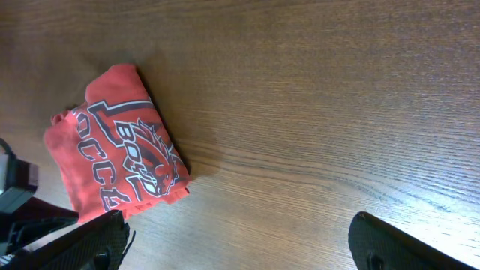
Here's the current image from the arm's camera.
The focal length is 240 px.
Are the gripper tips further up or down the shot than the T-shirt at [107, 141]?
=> down
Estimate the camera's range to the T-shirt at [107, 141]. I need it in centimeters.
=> 28.4 centimeters
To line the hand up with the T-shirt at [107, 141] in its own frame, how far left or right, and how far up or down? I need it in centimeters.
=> 15.4 centimeters to the left / 5.5 centimeters down
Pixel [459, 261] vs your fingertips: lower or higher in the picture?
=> lower
